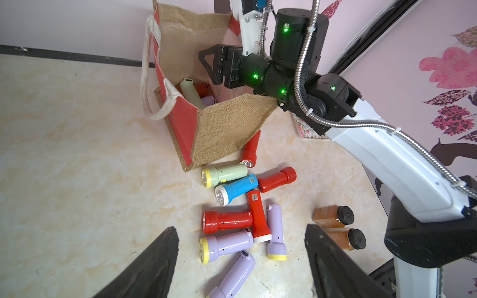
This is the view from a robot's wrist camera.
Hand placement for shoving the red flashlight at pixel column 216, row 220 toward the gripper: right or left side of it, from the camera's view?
Left
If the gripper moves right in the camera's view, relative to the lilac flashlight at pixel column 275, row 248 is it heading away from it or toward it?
Toward it
